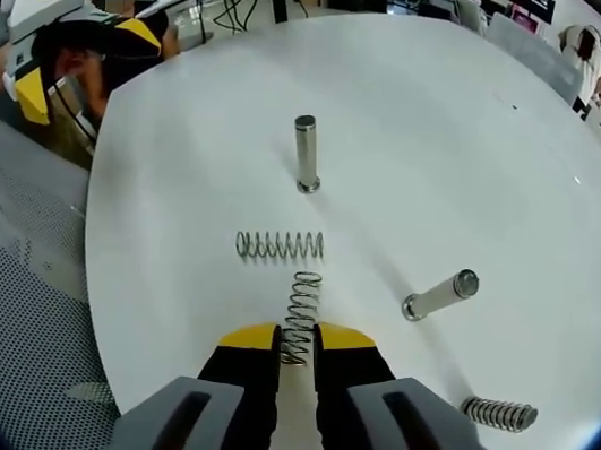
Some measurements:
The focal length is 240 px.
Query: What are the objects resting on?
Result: They are resting on a smooth white tabletop.
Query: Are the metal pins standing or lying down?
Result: The metal pins are standing upright.
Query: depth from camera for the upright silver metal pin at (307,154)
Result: 13.6 centimetres
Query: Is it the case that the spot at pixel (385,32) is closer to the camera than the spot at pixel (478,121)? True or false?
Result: False
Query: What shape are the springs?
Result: Coiled, like a helix
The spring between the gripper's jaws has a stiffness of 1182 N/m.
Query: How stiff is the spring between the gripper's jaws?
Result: 1182 N/m
